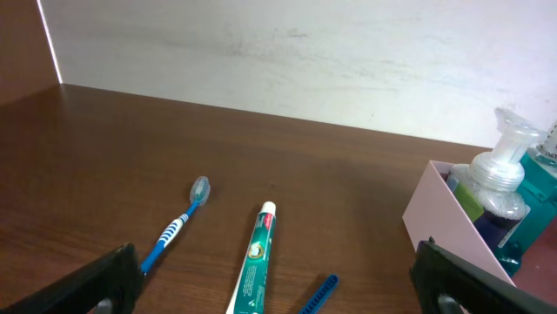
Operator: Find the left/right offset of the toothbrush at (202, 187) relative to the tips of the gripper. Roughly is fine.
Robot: 10 cm to the left.
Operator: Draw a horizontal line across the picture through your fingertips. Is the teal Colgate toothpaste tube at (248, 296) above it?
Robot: No.
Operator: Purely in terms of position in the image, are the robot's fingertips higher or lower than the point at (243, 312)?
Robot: Higher.
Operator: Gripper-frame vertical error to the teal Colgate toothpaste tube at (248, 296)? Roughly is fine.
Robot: 14 cm down.
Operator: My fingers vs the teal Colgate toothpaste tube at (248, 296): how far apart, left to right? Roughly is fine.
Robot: 3 cm to the left.
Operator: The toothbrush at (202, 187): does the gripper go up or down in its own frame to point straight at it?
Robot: Down.
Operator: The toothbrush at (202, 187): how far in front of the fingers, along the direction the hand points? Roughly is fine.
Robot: Roughly 23 cm.
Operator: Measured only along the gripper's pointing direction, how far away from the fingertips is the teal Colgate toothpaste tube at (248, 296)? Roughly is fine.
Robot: Roughly 10 cm.
